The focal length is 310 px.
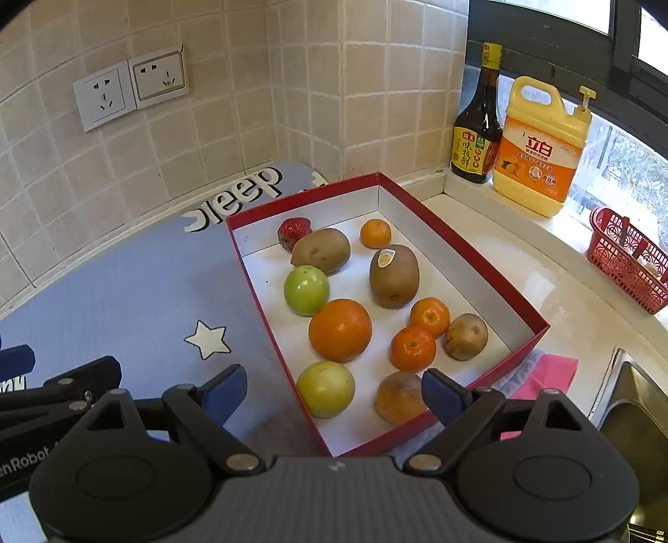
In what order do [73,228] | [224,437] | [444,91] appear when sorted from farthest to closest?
[444,91] > [73,228] > [224,437]

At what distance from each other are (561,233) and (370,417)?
1.445 feet

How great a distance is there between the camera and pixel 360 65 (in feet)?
1.03

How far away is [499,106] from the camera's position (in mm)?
415

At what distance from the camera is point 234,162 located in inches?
19.35

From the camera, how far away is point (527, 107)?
13.87 inches

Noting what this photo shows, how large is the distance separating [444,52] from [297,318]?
459 millimetres

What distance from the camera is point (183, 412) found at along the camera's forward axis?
69 millimetres

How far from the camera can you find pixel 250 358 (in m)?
0.30

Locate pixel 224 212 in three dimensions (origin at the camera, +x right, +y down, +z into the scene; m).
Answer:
(-0.173, -0.127, 0.458)

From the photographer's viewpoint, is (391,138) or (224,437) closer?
(224,437)

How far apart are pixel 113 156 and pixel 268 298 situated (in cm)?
32.8

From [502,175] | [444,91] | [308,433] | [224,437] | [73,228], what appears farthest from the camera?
[502,175]

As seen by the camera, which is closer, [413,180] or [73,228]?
[73,228]

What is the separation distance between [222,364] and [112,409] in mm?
238

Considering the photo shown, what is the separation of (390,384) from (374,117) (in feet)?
1.13

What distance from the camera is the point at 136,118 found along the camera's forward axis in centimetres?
33.3

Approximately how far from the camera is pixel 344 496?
4.6 centimetres

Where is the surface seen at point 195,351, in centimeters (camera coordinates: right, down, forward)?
(-14.7, 6.2, 30.2)

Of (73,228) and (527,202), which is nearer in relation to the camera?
(73,228)

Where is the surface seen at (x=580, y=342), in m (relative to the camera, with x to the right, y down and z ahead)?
(0.328, 0.066, 0.316)

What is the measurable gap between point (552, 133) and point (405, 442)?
1.552 ft

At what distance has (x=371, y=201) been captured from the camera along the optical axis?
43.3 centimetres
